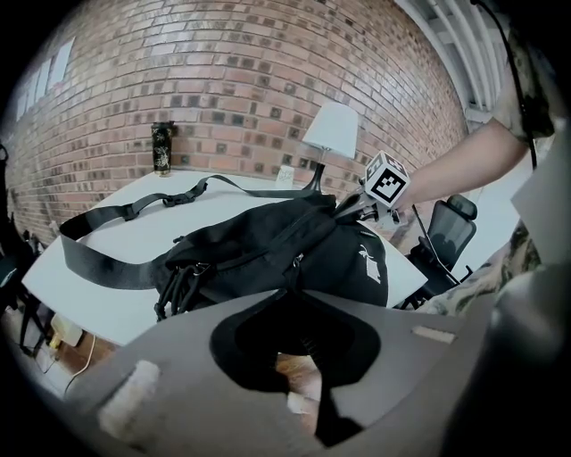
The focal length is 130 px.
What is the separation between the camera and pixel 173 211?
22.7 cm

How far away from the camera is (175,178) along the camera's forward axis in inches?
15.08

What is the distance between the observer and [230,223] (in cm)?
17.1

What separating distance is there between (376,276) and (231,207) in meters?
0.31

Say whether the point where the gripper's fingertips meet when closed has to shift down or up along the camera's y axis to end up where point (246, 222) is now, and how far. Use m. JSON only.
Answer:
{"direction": "up", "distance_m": 0.058}

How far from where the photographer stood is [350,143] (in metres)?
0.41

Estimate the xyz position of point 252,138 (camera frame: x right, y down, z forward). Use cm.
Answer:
(-14.1, -35.7, 48.8)

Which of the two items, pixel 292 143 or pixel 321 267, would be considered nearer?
pixel 321 267

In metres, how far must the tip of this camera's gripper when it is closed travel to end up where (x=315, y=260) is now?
0.05

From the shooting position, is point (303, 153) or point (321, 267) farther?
point (303, 153)

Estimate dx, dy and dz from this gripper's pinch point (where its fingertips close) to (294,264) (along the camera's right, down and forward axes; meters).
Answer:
(0.000, -0.013, 0.026)

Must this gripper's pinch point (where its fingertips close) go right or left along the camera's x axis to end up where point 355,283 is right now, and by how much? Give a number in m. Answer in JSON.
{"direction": "right", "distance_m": 0.071}

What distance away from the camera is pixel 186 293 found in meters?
0.10

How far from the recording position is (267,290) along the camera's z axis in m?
0.12

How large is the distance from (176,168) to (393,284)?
806mm

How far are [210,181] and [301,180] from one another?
1.355 feet

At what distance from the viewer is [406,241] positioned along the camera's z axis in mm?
1418

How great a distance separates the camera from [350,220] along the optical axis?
305mm

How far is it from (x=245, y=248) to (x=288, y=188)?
1.307ft

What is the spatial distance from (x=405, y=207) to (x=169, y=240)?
450 mm

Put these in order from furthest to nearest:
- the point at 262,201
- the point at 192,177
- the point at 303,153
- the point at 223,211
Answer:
the point at 303,153 > the point at 192,177 > the point at 262,201 > the point at 223,211

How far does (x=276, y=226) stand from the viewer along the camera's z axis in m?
0.19

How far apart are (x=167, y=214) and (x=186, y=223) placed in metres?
0.06

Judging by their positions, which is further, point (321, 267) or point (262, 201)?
point (262, 201)

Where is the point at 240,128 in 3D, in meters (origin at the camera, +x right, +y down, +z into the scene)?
(-0.186, -0.386, 0.453)

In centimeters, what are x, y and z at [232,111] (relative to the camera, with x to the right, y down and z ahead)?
(-21.2, -44.3, 40.6)

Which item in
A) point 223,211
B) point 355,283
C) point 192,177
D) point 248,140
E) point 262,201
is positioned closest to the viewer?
point 355,283
